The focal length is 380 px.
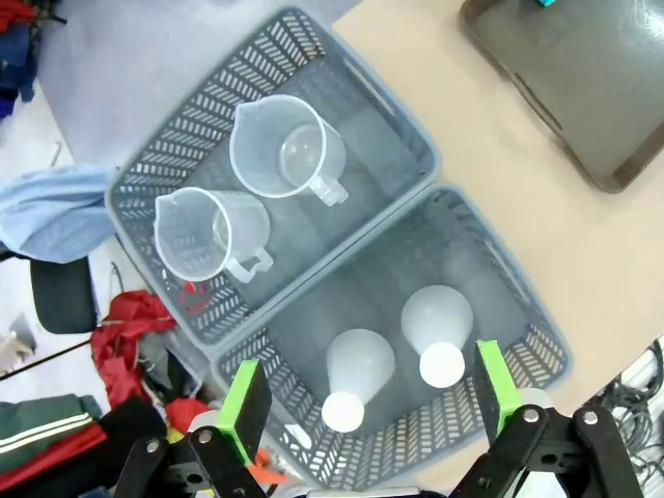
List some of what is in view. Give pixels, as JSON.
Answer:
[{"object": "grey basket", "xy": [516, 289]}]

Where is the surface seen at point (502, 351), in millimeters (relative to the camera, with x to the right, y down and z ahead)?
(206, 118, 421)

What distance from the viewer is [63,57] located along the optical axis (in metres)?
1.639

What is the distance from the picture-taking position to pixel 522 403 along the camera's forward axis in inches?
3.67

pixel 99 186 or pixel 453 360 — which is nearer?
pixel 453 360

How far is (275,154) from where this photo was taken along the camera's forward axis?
44.4cm

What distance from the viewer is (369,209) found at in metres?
0.433

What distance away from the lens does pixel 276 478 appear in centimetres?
141.9

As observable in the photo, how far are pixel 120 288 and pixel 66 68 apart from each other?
54.79 inches

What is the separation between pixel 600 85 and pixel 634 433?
2.000 feet

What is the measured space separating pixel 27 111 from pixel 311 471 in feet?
8.857

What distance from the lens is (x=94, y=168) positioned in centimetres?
120.7

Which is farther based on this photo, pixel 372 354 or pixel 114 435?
pixel 114 435

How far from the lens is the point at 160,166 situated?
410mm

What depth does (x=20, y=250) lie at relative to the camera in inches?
37.37

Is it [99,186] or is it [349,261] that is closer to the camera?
[349,261]

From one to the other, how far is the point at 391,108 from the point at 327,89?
0.122 meters

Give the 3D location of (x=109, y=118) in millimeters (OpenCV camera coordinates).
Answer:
(-1142, -691, 1592)
